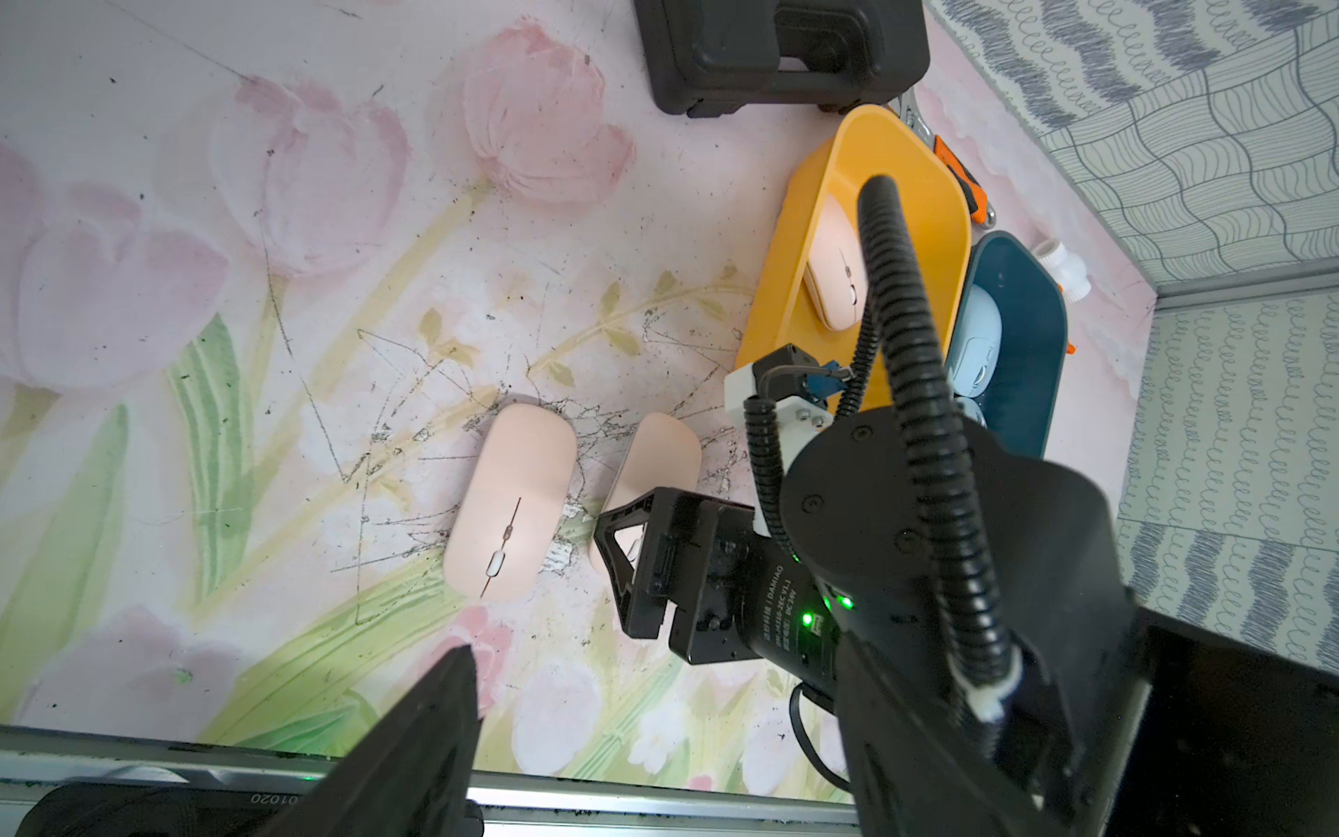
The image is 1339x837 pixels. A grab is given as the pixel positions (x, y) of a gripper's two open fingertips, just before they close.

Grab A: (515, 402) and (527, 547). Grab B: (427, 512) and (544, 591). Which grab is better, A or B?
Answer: B

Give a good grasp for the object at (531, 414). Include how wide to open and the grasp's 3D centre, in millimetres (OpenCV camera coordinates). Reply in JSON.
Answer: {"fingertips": [[447, 479], [570, 518]], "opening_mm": 78, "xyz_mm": [-91, 52, 288]}

